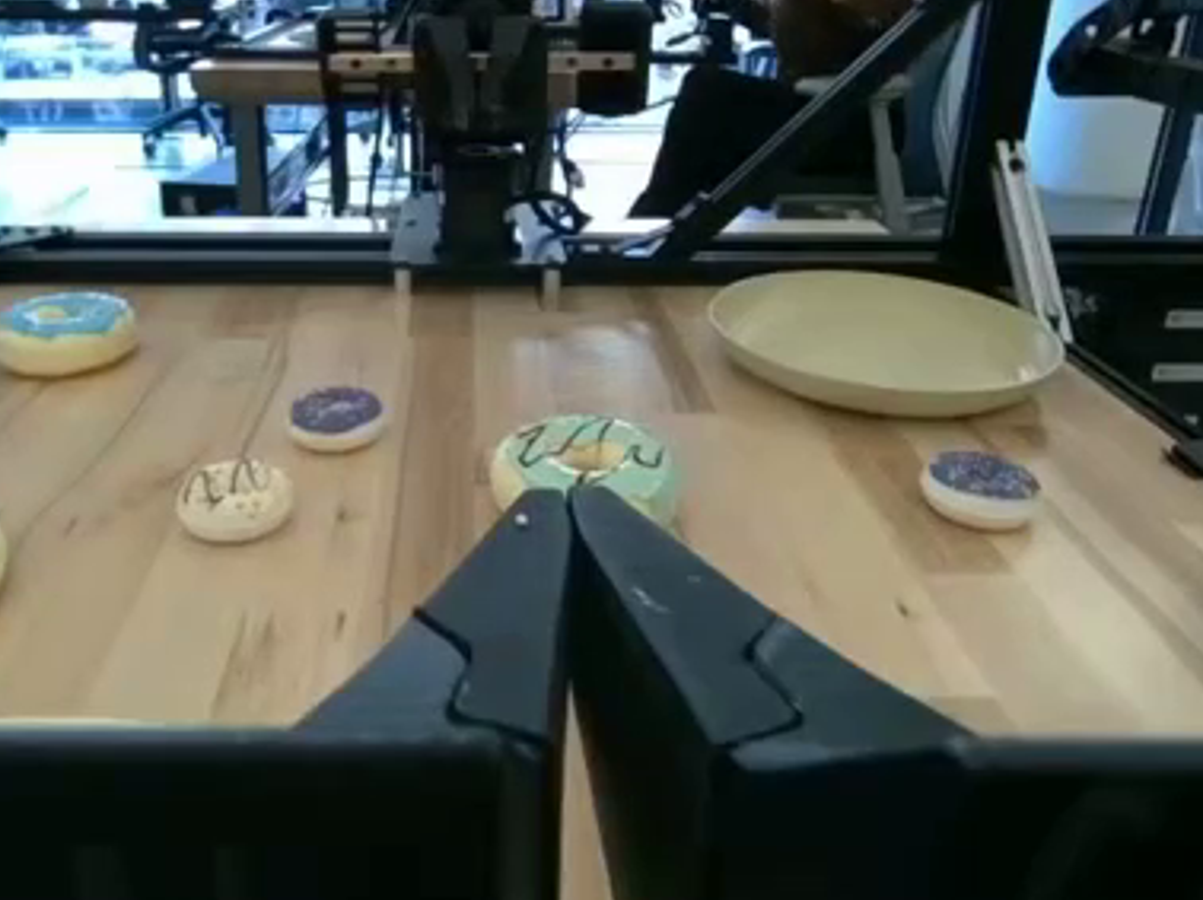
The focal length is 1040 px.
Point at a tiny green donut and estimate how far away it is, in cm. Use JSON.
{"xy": [574, 450], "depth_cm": 46.0}
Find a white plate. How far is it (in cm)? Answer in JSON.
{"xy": [886, 345], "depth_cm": 62.6}
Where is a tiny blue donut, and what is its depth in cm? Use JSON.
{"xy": [65, 332], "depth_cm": 60.4}
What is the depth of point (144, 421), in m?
0.544
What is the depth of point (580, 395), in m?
0.576
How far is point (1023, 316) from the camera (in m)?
0.632
